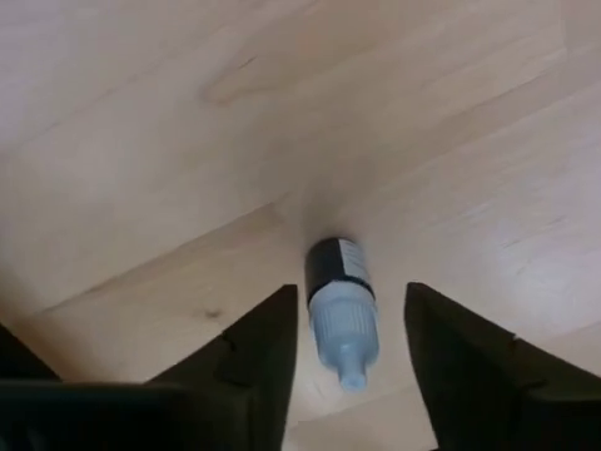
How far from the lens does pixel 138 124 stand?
0.360ft

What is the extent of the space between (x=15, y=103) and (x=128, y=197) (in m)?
0.04

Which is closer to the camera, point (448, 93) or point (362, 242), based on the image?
point (448, 93)

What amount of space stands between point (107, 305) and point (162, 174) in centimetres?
5.3

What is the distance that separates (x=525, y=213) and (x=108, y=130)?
12.8 cm

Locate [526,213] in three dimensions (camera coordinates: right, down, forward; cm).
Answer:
(7.3, -0.4, 13.0)

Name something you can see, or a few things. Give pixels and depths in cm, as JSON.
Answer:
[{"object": "tiny food coloring bottle", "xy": [341, 307], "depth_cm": 10.8}]

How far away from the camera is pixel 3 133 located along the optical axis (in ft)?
0.36

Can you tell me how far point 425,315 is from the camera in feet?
0.29

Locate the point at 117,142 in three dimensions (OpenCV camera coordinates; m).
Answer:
(-0.050, -0.023, 0.111)

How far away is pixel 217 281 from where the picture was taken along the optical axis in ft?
0.44

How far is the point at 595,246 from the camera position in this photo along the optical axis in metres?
0.14

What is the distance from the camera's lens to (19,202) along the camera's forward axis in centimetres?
11.8

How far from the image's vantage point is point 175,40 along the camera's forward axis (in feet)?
0.33

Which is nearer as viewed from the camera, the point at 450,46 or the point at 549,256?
the point at 450,46

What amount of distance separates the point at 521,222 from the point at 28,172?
151 mm

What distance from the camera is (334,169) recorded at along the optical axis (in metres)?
0.12
